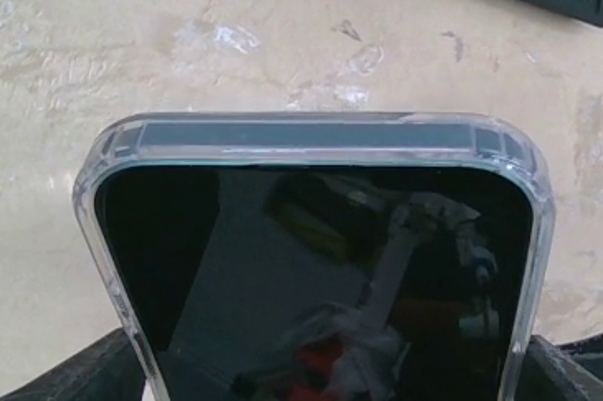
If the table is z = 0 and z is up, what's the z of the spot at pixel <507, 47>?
0 mm
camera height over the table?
375 mm
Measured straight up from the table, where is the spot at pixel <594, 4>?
21 mm
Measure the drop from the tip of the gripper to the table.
237 mm
